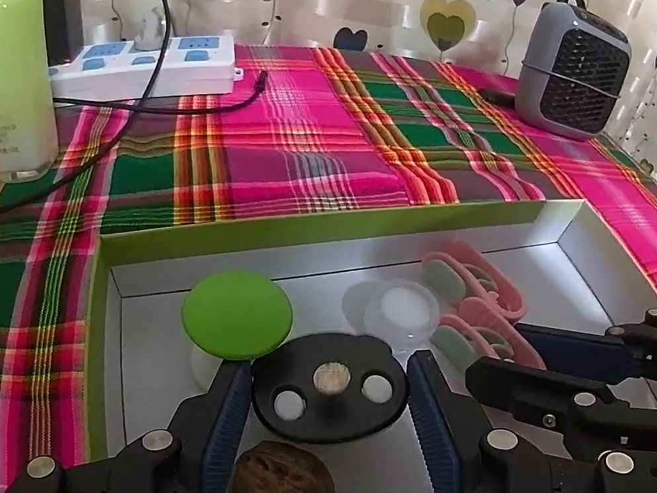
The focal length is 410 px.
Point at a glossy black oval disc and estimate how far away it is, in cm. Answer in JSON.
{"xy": [328, 394], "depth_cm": 10.8}
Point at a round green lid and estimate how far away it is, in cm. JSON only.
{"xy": [238, 320], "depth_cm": 11.9}
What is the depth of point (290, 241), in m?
0.153
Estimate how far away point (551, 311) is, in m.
0.183
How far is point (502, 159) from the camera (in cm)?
28.2
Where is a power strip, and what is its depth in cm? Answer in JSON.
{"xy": [185, 75], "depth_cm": 26.5}
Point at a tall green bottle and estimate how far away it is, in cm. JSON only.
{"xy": [8, 58], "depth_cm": 13.8}
